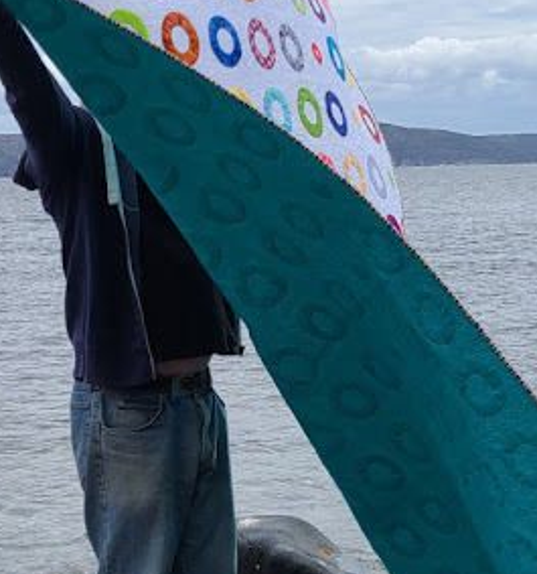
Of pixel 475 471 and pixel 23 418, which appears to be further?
pixel 23 418

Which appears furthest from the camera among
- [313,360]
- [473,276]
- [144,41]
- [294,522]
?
[473,276]

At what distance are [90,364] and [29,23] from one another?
3.37ft

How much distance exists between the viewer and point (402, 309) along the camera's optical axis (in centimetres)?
406

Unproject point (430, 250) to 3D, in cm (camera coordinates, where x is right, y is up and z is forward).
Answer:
(602, 135, 5244)

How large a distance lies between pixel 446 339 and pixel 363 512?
2.72 feet

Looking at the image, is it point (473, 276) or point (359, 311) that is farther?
point (473, 276)

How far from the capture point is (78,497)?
12301mm

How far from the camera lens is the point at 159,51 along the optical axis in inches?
145

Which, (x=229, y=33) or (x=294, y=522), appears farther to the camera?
(x=294, y=522)

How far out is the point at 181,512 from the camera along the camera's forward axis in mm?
4277

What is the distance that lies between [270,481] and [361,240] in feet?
30.2

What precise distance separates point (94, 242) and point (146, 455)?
661mm

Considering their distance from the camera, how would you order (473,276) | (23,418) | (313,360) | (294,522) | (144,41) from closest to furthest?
(144,41), (313,360), (294,522), (23,418), (473,276)

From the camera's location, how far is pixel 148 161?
12.9 feet

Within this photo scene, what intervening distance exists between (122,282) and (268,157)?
587 millimetres

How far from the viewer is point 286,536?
367 inches

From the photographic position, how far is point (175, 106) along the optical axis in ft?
12.6

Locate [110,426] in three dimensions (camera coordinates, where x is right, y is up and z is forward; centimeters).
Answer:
(-48, -42, 415)

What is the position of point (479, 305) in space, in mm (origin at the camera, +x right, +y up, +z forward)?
(4696, -420, 31470)

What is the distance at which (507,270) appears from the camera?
136 ft

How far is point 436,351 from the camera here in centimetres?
406

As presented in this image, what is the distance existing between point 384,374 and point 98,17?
1433 mm
